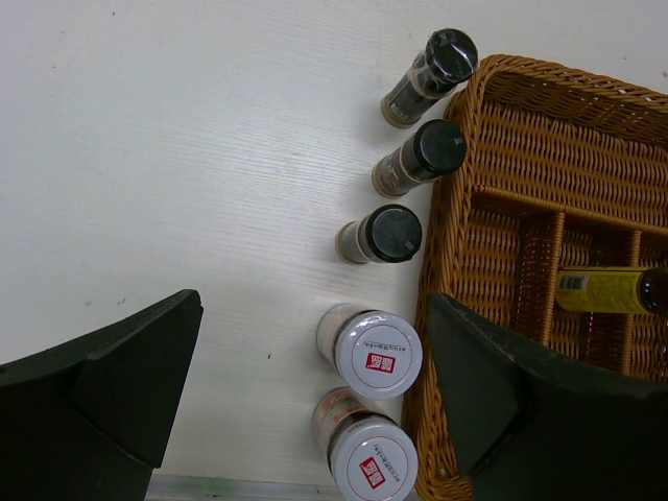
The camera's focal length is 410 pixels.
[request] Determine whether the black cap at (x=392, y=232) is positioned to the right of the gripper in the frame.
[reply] Yes
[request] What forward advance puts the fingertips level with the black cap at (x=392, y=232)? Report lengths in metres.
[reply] 0.107 m ahead.
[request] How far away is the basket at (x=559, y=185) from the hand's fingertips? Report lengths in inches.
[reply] It's 14.9 in.
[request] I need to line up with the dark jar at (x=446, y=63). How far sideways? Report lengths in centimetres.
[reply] Best guess: 9.0 cm to the right.
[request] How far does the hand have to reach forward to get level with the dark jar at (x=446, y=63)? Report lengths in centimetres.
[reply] 21.0 cm or so.
